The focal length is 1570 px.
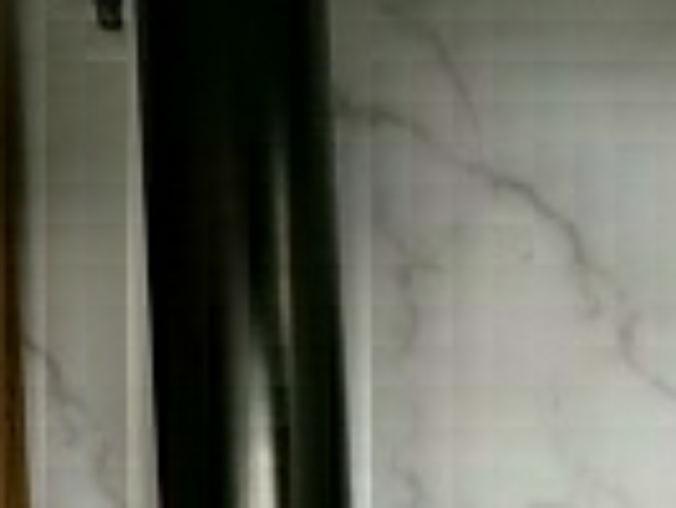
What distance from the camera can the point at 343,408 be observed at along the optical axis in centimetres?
17.3

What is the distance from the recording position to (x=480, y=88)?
0.249 meters

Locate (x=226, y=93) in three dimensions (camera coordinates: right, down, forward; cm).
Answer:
(-1.2, -1.7, 16.7)

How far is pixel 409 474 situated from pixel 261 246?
9.1 cm

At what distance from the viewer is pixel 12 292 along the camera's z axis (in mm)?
248

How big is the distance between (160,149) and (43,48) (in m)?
0.092

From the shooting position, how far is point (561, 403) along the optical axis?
24.6 centimetres

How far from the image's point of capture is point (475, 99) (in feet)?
0.816

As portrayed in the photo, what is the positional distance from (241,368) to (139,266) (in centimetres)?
9.0

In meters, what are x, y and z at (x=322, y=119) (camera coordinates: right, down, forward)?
(-0.002, -0.015, 0.172)

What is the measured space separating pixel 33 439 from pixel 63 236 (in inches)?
1.32

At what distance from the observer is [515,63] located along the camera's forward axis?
24.9 cm

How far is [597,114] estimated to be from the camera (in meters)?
0.247

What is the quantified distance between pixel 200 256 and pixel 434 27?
0.313ft

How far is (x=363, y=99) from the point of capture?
0.821ft

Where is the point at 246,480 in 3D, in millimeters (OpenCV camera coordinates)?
(-10, 24, 165)

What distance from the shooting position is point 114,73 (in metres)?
0.253

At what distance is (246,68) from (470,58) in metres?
0.088
